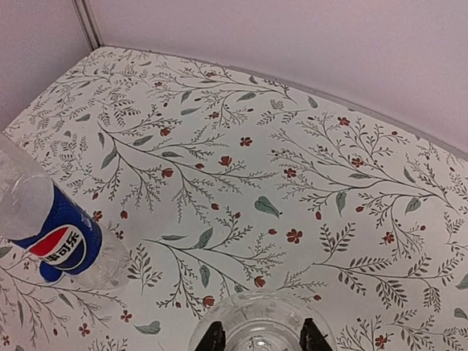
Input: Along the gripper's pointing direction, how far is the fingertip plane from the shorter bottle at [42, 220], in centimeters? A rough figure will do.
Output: 5 cm
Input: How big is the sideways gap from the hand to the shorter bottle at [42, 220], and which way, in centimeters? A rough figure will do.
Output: left: 14 cm
